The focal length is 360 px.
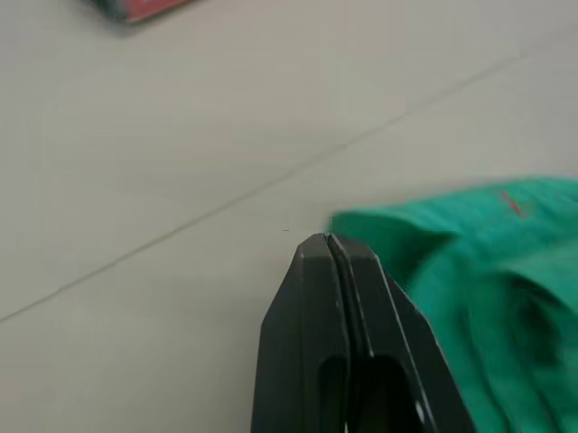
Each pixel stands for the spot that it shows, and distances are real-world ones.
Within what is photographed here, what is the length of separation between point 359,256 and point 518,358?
8.5cm

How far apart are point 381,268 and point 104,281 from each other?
0.405ft

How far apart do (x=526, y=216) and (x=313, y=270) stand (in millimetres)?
119

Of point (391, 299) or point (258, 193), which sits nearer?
point (391, 299)

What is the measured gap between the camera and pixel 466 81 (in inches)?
7.60

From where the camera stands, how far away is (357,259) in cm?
7.2

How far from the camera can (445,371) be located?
0.185 feet

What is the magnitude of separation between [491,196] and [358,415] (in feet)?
0.409

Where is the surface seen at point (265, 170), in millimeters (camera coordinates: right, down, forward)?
(-11, -22, 168)

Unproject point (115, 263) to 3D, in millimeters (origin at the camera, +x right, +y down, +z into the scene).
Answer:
(-74, 20, 151)

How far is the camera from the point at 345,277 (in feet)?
0.225

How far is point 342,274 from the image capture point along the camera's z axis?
70mm

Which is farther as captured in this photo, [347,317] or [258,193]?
[258,193]

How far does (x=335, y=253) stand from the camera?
7.6cm

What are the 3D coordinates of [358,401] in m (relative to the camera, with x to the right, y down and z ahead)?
(0.012, 0.031, 0.059)

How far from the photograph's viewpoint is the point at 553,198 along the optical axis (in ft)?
0.478

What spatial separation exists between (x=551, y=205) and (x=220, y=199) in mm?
140

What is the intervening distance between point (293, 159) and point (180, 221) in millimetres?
60

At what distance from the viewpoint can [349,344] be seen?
0.186 ft

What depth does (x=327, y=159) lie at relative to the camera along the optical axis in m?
0.169
